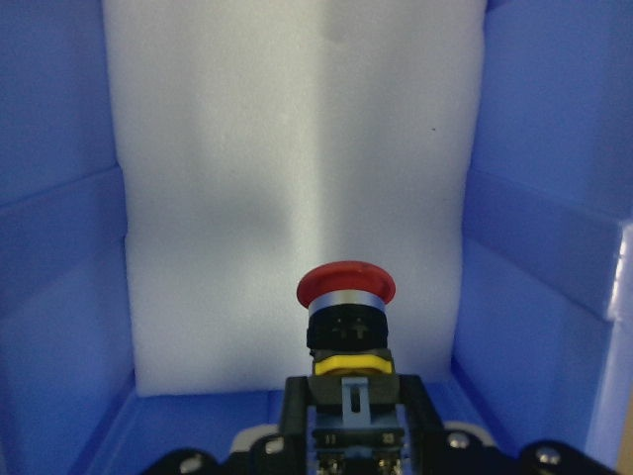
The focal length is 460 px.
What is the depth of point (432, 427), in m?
0.121
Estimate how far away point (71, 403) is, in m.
0.185
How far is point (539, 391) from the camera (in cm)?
18.3
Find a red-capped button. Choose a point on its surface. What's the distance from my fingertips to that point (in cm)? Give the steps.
Where the fingertips would meet: at (353, 406), depth ≈ 16.0 cm
Red-capped button: at (343, 274), depth ≈ 16.8 cm
Ahead = object depth - fingertip depth = 16.8 - 16.0 = 0.8 cm
Right of the fingertips ≈ -0.3 cm
Down from the fingertips ≈ -4.5 cm
Distance = √(ahead² + right² + down²) = √(0.8² + (-0.3)² + (-4.5)²) = 4.6 cm
